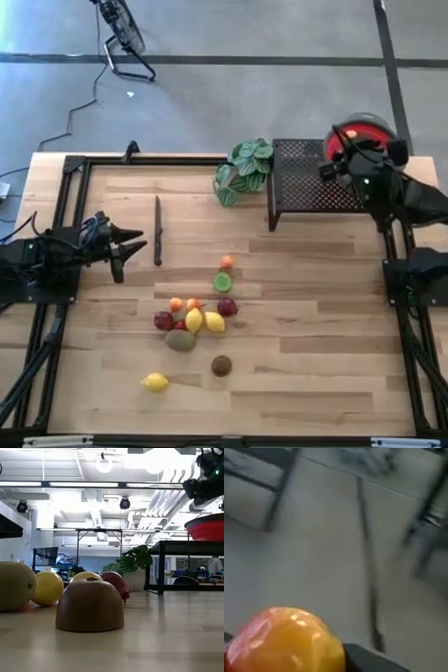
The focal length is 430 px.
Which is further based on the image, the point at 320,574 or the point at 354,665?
the point at 320,574

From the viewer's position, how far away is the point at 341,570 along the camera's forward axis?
3.006 meters

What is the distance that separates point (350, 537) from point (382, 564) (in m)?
0.385

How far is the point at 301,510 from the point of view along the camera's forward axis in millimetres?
3706

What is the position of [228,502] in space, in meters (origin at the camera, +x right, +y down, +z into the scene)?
(-0.827, -0.446, 3.210)

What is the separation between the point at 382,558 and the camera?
3.506m

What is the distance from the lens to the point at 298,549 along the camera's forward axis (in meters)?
3.010

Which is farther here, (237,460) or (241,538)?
(237,460)

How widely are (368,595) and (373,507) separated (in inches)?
73.94

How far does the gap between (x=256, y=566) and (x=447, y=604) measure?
1.462 metres

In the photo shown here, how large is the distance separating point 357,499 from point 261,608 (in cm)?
258.3

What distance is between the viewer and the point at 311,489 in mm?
4270

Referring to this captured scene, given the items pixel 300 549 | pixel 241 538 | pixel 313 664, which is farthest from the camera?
pixel 300 549

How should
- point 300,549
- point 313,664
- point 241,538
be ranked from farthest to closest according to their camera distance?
point 300,549 → point 241,538 → point 313,664

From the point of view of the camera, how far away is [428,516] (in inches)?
152.05

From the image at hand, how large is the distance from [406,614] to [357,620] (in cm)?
44.7

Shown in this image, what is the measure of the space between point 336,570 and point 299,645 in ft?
9.445

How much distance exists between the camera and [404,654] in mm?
2412

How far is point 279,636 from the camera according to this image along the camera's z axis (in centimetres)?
9.0

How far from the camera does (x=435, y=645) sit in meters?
2.650

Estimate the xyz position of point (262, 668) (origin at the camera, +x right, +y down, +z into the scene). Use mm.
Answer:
(-15, 23, 86)

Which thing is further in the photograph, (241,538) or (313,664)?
(241,538)

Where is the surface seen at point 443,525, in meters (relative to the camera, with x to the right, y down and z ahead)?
(0.751, -0.239, 3.316)
